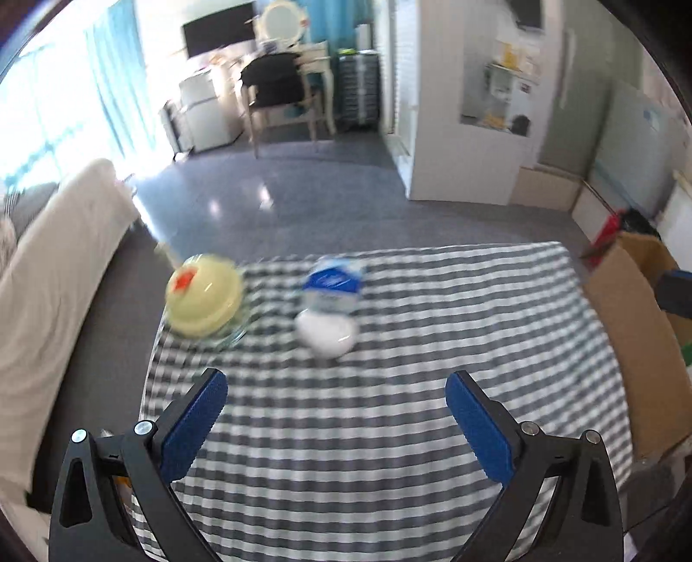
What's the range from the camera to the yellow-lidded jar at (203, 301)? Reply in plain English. The yellow-lidded jar at (203, 301) sits 20.4 centimeters from the camera.
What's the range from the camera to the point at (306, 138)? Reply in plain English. The point at (306, 138) sits 186.4 centimeters from the camera.
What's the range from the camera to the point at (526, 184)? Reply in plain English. The point at (526, 184) sits 108.7 centimeters from the camera.
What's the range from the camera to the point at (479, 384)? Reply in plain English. The point at (479, 384) sits 20.8 centimeters from the camera.
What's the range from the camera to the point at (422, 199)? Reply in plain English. The point at (422, 199) sits 122.1 centimeters from the camera.
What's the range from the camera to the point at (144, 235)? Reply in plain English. The point at (144, 235) sits 127.0 centimeters from the camera.
